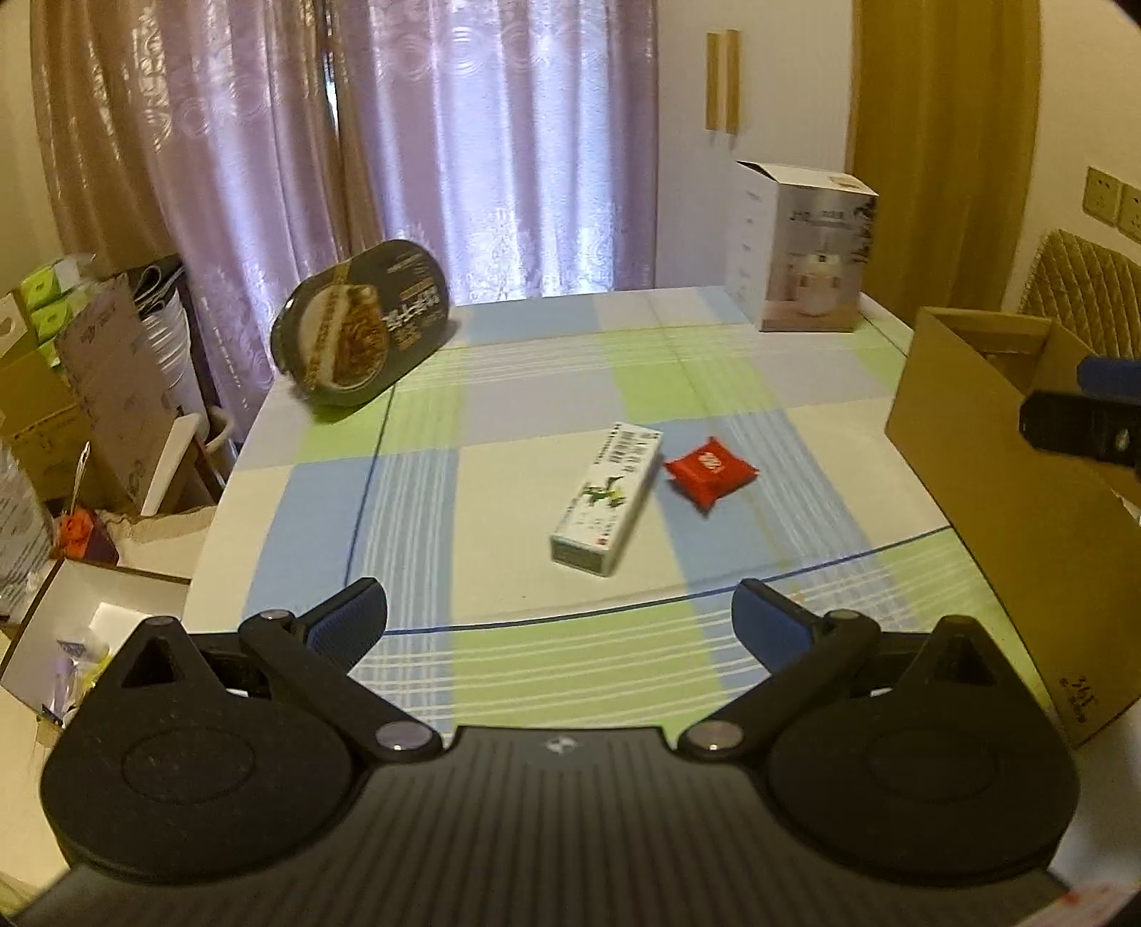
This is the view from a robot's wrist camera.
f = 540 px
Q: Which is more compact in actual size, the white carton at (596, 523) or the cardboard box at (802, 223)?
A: The white carton.
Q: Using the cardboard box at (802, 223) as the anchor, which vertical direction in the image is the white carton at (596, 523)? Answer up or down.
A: Down.
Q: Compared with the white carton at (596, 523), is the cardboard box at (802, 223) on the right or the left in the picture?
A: Right.
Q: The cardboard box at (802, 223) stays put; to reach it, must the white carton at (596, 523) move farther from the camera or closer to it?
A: Farther.
